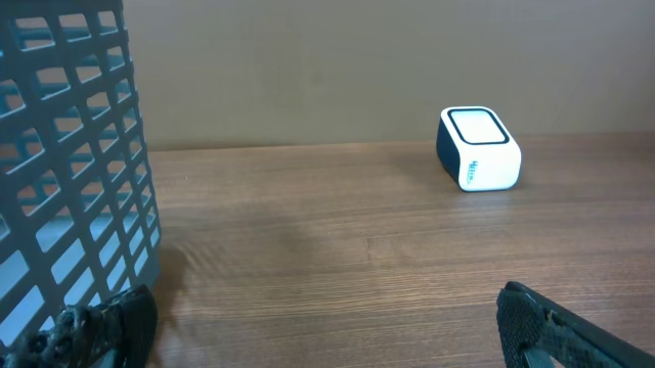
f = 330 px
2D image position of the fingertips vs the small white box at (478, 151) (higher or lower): lower
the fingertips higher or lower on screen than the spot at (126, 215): lower
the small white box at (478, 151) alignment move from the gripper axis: 202 millimetres right and 86 millimetres down
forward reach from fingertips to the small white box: 354 millimetres
